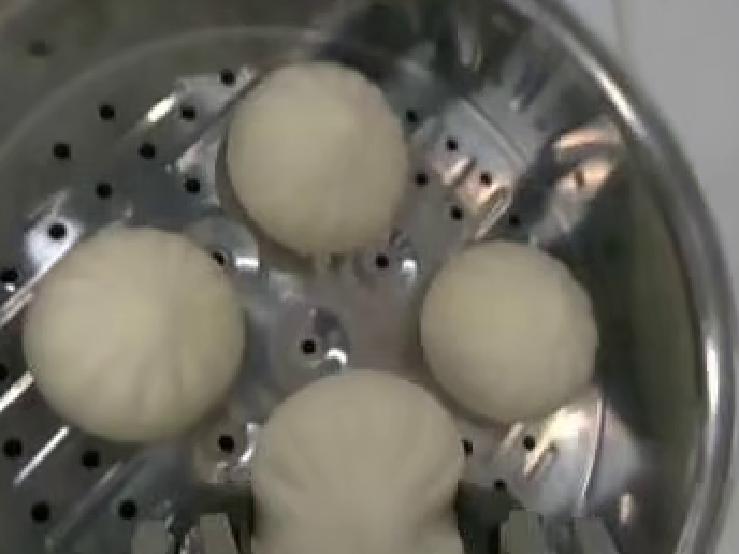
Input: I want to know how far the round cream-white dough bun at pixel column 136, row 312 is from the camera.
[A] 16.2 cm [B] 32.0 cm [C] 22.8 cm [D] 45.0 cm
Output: C
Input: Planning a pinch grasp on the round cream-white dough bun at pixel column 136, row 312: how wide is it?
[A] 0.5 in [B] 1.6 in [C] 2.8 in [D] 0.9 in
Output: C
